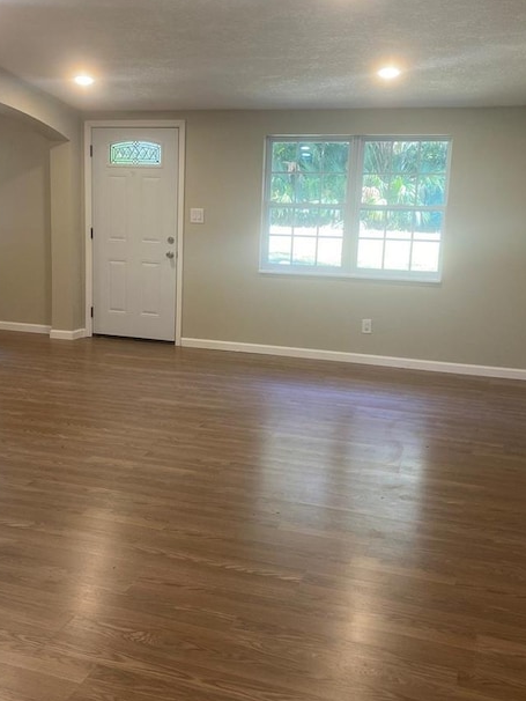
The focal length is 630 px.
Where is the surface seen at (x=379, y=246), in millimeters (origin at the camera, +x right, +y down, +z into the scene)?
(1078, -963, 5863)

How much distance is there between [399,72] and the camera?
15.3 feet

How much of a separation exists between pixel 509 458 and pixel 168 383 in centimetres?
253

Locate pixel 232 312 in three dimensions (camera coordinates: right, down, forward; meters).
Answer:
(-0.30, -0.38, 6.24)

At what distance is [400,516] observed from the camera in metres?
2.92

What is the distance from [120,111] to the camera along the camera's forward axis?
20.2ft

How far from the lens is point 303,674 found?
186cm

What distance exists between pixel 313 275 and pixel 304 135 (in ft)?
4.28

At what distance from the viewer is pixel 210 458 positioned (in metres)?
3.47

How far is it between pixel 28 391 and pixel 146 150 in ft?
9.60

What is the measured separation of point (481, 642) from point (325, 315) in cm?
413

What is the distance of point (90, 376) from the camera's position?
200 inches

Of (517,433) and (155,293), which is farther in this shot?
(155,293)

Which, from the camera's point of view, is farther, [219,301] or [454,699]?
[219,301]

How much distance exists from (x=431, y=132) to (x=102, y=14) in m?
2.97

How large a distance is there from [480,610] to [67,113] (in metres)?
5.72

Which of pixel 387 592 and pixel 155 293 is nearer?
pixel 387 592

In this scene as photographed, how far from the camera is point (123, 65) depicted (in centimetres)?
485

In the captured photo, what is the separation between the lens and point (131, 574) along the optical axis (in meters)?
2.31

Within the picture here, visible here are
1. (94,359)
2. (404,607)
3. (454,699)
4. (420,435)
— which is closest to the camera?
(454,699)

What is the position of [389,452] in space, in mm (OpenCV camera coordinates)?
(726, 591, 3712)

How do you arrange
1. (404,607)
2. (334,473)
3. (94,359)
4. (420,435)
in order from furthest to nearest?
(94,359), (420,435), (334,473), (404,607)

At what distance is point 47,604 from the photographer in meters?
2.10
